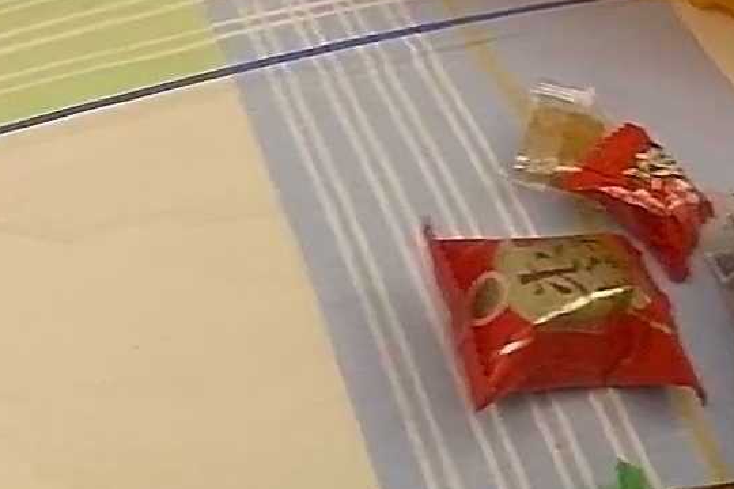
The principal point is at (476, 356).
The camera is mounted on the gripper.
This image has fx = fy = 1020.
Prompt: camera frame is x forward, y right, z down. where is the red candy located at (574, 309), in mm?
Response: (218, 29, 1)

